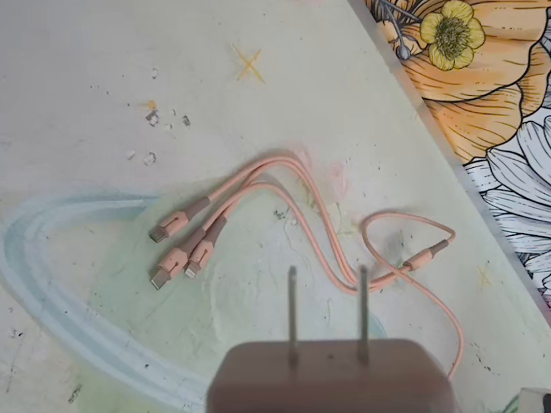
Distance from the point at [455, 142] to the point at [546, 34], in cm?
Around 14.7 cm.
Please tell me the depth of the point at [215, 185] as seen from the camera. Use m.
Around 0.279 m.
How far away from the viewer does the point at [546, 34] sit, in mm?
Around 351 mm.
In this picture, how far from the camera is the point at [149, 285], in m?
Around 0.247 m.
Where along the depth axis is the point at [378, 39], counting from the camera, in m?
Around 0.415 m.
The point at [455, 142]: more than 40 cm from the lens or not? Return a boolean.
True
